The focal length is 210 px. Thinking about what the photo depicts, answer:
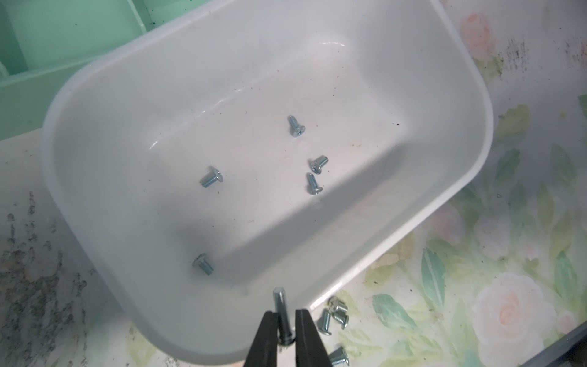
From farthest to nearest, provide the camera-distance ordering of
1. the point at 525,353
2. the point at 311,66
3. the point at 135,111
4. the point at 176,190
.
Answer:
the point at 525,353, the point at 311,66, the point at 176,190, the point at 135,111

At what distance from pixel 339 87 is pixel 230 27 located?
0.104 meters

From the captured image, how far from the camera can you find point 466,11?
21.9 centimetres

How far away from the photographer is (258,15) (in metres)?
0.131

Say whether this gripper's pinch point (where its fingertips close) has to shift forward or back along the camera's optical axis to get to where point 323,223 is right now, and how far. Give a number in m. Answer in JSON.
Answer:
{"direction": "forward", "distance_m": 0.084}

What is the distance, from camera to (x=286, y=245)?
0.570ft

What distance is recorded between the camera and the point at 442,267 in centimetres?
19.7

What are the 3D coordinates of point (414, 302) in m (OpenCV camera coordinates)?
(0.118, 0.094, 0.191)

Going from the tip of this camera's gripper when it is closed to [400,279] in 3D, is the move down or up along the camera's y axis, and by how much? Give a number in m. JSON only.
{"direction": "down", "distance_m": 0.023}

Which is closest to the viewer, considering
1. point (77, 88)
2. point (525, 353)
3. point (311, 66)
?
point (77, 88)

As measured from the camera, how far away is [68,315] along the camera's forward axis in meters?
0.151

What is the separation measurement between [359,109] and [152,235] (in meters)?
0.199

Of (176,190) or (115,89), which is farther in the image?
(176,190)

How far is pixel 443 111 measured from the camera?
5.88 inches

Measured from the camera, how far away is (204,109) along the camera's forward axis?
0.168 metres

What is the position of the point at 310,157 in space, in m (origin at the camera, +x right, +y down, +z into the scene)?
(0.020, -0.030, 0.182)

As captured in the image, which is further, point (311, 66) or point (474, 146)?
point (311, 66)

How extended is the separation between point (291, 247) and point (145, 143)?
0.138m

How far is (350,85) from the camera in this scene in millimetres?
190

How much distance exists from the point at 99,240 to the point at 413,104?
8.85 inches

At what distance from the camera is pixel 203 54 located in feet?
0.433

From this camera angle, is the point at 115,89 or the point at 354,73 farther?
the point at 354,73

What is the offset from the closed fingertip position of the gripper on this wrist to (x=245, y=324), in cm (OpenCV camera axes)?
(-3.3, 4.3, 6.2)

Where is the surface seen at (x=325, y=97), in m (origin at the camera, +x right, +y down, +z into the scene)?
(0.034, -0.083, 0.186)

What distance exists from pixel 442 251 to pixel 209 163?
0.229 meters

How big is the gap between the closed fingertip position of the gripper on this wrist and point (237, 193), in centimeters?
10.0

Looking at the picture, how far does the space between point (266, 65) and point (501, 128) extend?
0.251m
